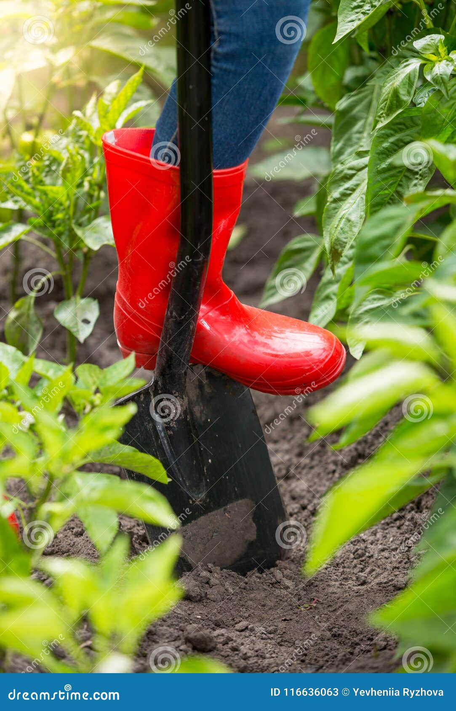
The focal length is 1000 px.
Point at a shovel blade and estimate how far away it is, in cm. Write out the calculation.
Position in the image: (217, 476)
Edges: (189, 368), (243, 573)
Size in the image = sqrt((243 - 189)^2 + (573 - 368)^2) = 212 px
Actual size: about 25.9 cm
Depth = focal length * actual size / size in the image = 1000 * 25.9 / 212 = 122.2 cm
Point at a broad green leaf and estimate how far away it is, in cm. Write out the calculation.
Position in the image: (371, 394)
Edges: (309, 421), (428, 368)
Size in the image = sqrt((428 - 309)^2 + (421 - 368)^2) = 130 px
Actual size: about 10.1 cm
Depth = focal length * actual size / size in the image = 1000 * 10.1 / 130 = 77.7 cm
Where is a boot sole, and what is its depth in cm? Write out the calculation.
Position in the image: (252, 384)
Edges: (121, 354), (337, 378)
Size in the image = sqrt((337 - 121)^2 + (378 - 354)^2) = 217 px
Actual size: about 26.4 cm
Depth = focal length * actual size / size in the image = 1000 * 26.4 / 217 = 121.7 cm
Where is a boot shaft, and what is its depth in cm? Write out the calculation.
Position in the image: (158, 220)
Edges: (137, 128), (161, 321)
Size in the image = sqrt((161 - 137)^2 + (321 - 128)^2) = 194 px
Actual size: about 21.9 cm
Depth = focal length * actual size / size in the image = 1000 * 21.9 / 194 = 112.9 cm
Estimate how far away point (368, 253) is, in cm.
88.9
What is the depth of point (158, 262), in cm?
113.3
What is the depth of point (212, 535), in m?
1.201
